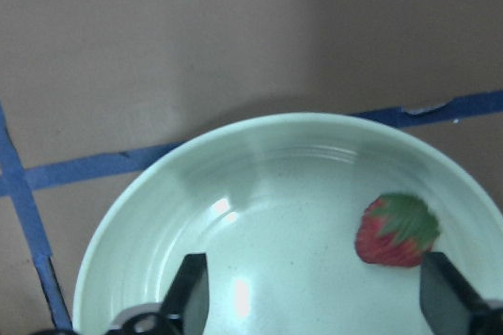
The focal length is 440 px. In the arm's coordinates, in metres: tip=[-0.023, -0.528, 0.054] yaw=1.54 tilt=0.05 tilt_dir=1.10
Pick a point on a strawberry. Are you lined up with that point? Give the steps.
Strawberry: at (398, 231)
Where the gripper would land: (306, 228)
Error right in the picture ≈ 0.036 m
Error up in the picture ≈ 0.005 m
Picture right, in the arm's axes = (cos(yaw), sin(yaw)) = (cos(1.54), sin(1.54)) = (0.031, 1.000)
Picture up, in the arm's axes = (-sin(yaw), cos(yaw)) = (-1.000, 0.031)
Move = error right × picture right + error up × picture up = 0.036 × (0.031, 1.000) + 0.005 × (-1.000, 0.031) = (-0.004, 0.036) m
Target = tip + move = (-0.023, -0.528) + (-0.004, 0.036) = (-0.027, -0.492) m
Length of the move = √((-0.004)² + 0.036²) = 0.036 m
Lined up (within 0.02 m)? 0.036 ≥ 0.02, so no
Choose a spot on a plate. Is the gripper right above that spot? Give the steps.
Plate: at (268, 193)
Where the gripper would land: (306, 228)
Error right in the picture ≈ -0.017 m
Error up in the picture ≈ 0.017 m
Picture right, in the arm's axes = (cos(yaw), sin(yaw)) = (cos(1.54), sin(1.54)) = (0.031, 1.000)
Picture up, in the arm's axes = (-sin(yaw), cos(yaw)) = (-1.000, 0.031)
Move = error right × picture right + error up × picture up = -0.017 × (0.031, 1.000) + 0.017 × (-1.000, 0.031) = (-0.018, -0.016) m
Target = tip + move = (-0.023, -0.528) + (-0.018, -0.016) = (-0.041, -0.544) m
Length of the move = √((-0.018)² + (-0.016)²) = 0.024 m
Lined up (within 0.02 m)? 0.024 ≥ 0.02, so no
